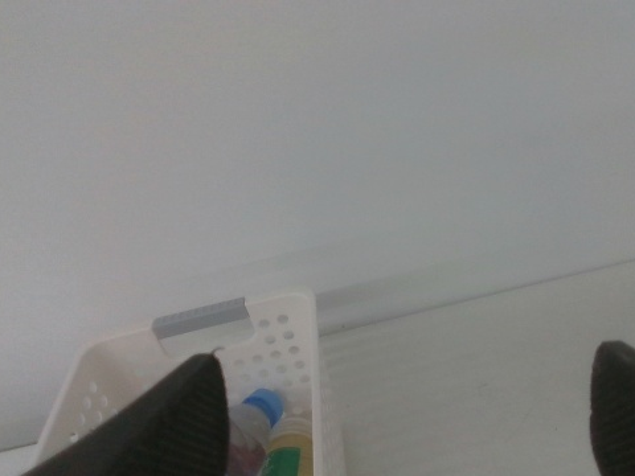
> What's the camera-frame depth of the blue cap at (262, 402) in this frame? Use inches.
18.8 inches
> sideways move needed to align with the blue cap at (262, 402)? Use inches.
4.2 inches to the left
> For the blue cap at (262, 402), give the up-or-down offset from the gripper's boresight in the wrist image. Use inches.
9.0 inches down
